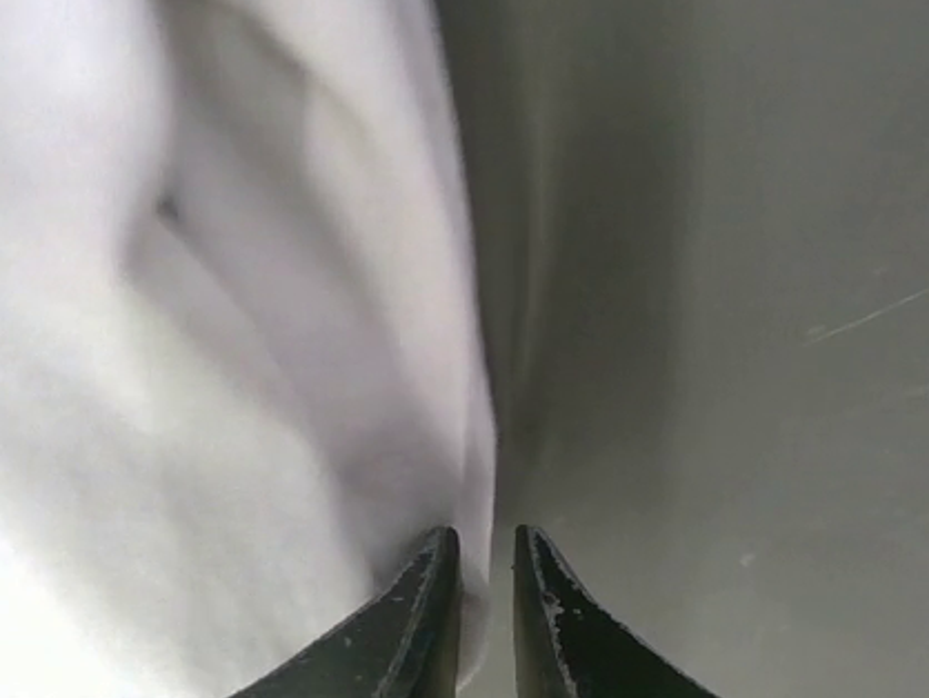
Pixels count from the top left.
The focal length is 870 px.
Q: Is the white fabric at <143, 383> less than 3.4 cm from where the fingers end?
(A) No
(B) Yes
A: A
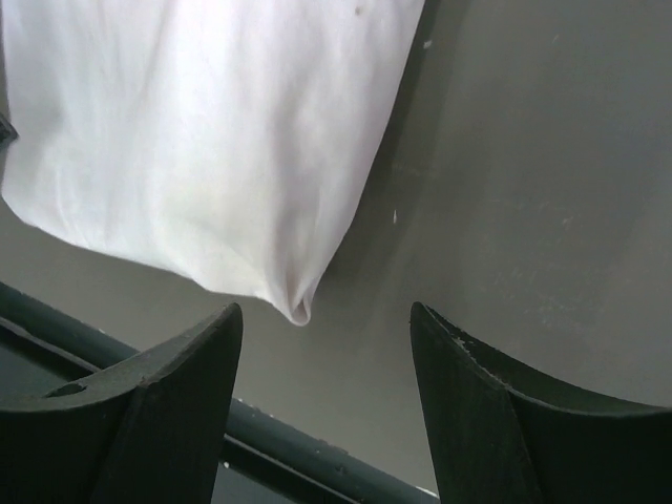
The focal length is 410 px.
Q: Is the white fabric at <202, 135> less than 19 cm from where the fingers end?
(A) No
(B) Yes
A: B
